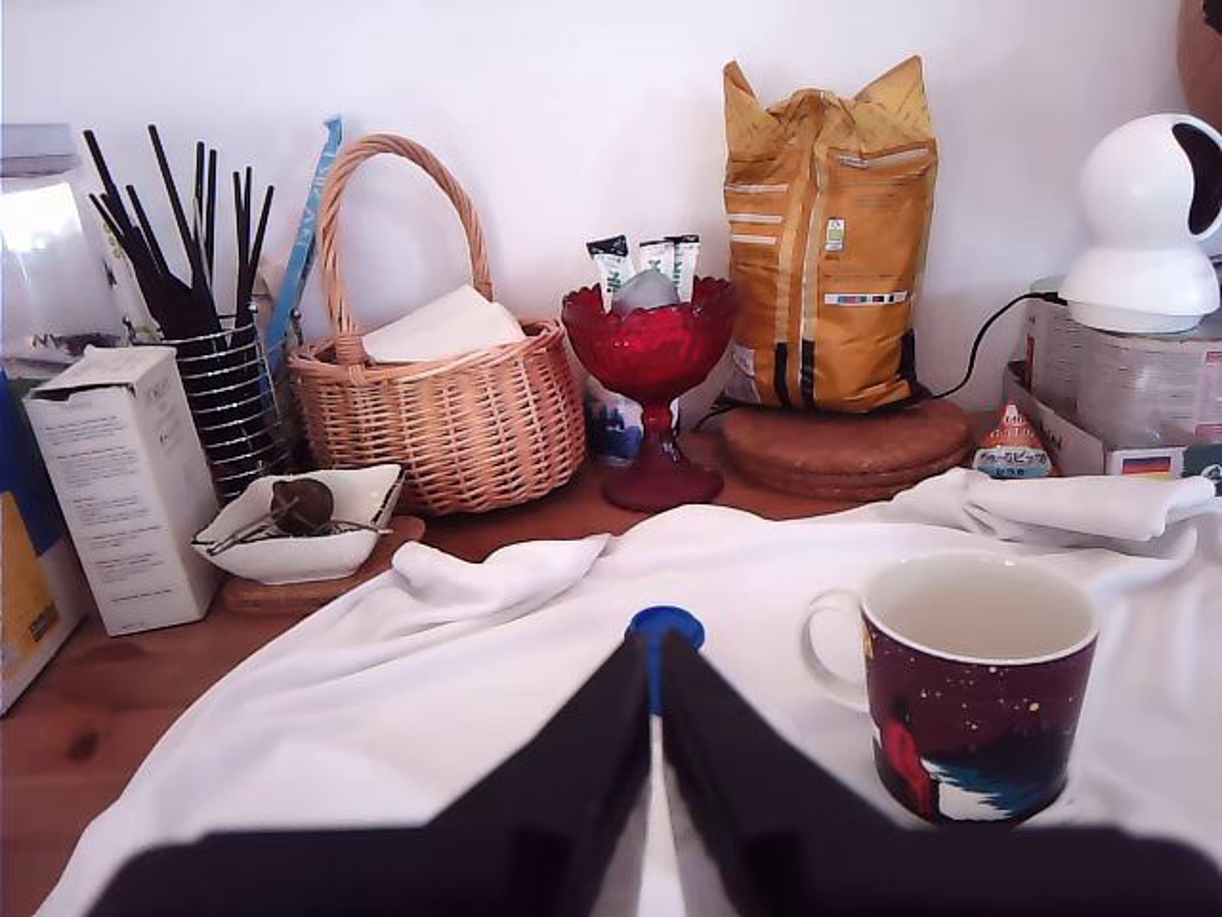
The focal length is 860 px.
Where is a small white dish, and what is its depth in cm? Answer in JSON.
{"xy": [304, 522], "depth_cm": 55.4}
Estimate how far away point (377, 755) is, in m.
0.39
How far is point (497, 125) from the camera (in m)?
0.71
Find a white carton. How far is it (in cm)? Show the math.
Pixel: (117, 490)
Edge pixels: (61, 509), (208, 466)
Span in pixels = √((208 − 61)² + (509 − 466)²) = 153 px
Real span ≈ 9.1 cm
Depth = focal length × real span / span in pixels = 860 × 9.1 / 153 = 51.2 cm
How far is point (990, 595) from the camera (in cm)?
36.2
